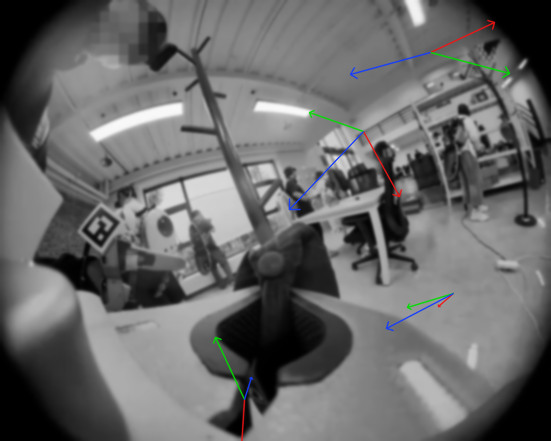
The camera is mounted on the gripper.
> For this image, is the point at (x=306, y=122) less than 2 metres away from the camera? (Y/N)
N
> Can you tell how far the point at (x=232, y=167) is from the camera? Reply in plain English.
About 0.26 metres from the camera.
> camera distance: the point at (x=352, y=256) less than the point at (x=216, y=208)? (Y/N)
Y
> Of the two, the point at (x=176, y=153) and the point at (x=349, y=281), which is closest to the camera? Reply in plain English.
The point at (x=349, y=281) is the nearer one.
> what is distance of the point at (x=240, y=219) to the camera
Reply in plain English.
Looks like 3.14 metres.
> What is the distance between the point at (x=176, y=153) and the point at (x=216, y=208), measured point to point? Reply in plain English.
I'd say 1.48 metres.
